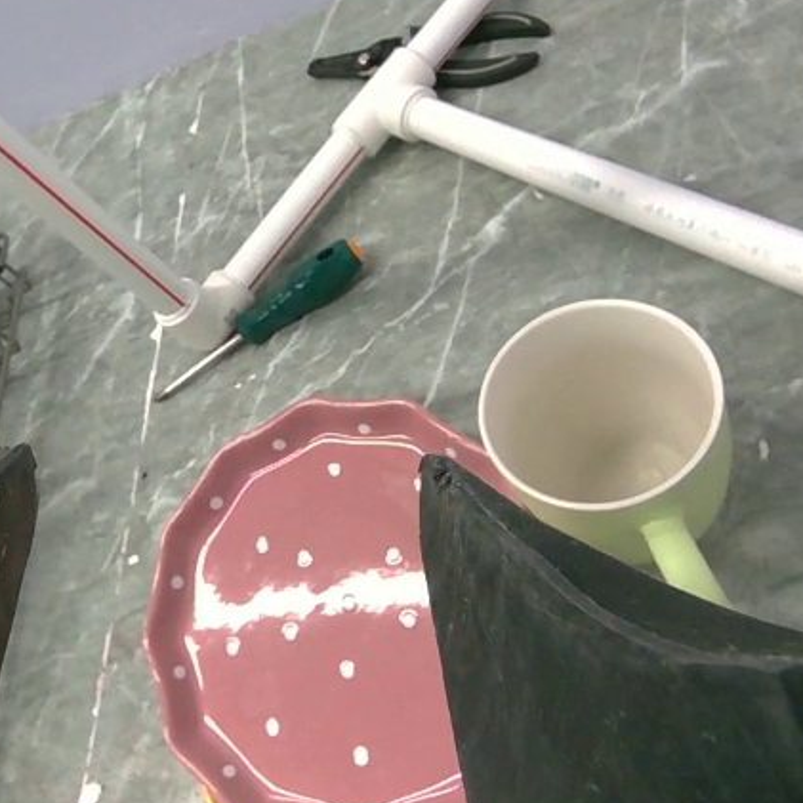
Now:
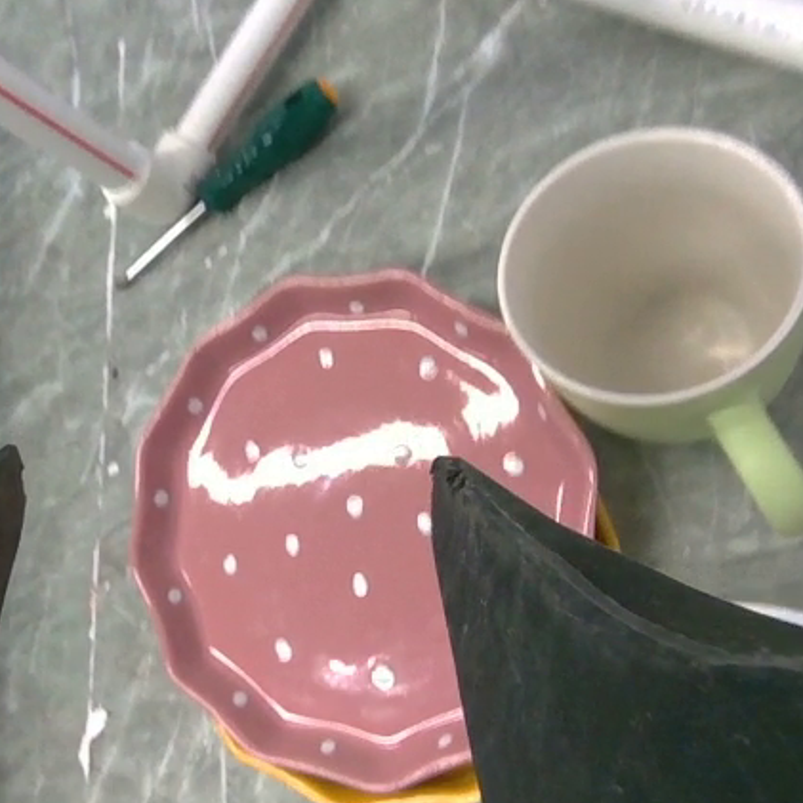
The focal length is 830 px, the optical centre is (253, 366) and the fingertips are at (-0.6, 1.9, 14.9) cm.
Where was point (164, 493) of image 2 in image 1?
[180, 577]
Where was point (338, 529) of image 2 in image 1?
[332, 620]
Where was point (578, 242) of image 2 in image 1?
[549, 385]
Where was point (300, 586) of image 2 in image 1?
[293, 669]
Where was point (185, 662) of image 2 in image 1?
[183, 733]
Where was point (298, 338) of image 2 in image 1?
[312, 449]
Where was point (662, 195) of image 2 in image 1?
[612, 351]
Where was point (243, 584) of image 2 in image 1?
[242, 665]
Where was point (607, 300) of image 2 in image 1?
[575, 439]
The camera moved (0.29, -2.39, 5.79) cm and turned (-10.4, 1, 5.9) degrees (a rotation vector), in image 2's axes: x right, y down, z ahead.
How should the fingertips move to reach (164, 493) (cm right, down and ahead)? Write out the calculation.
Match in image 1: (180, 577)
Lens distortion: small
Without the rotation = (180, 577) rotated by (10.4, -1, -5.9) degrees = (182, 429)
Parallax in y = 429 - 493 = -64 px
Pixels from centre = 429 - 366 = 63 px
Depth = (focal length × move down - pixels from centre × move ahead) / parallax = (830 × (-2.39) - 63 × 5.79) / (-64) = (-1983.7 - 364.77) / (-64) = -2348.47 / (-64) = 36.7 cm
Right of the camera = (x - centre x) × depth / focal length = (164 - 253) × 36.7 / 830 = -3.9 cm
Down from the camera = (y - centre y) × depth / focal length = (493 - 366) × 36.7 / 830 = 5.6 cm
Offset = (right, down, depth) - fingertips = (-3.9, 5.6, 36.7) - (-0.6, 1.9, 14.9) = (-3.3, 3.7, 21.8) cm
Between the fingers? no
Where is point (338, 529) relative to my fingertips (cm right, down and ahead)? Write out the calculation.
Match in image 1: (332, 620)
Lens distortion: small
Without the rotation = (332, 620) rotated by (10.4, -1, -5.9) degrees = (332, 454)
Parallax in y = 454 - 529 = -75 px
Pixels from centre = 454 - 366 = 88 px
Depth = (focal length × move down - pixels from centre × move ahead) / parallax = (830 × (-2.39) - 88 × 5.79) / (-75) = (-1983.7 - 509.52) / (-75) = -2493.22 / (-75) = 33.2 cm
Right of the camera = (x - centre x) × depth / focal length = (338 - 253) × 33.2 / 830 = 3.4 cm
Down from the camera = (y - centre y) × depth / focal length = (529 - 366) × 33.2 / 830 = 6.5 cm
Offset = (right, down, depth) - fingertips = (3.4, 6.5, 33.2) - (-0.6, 1.9, 14.9) = (4.0, 4.6, 18.3) cm
Between the fingers? no
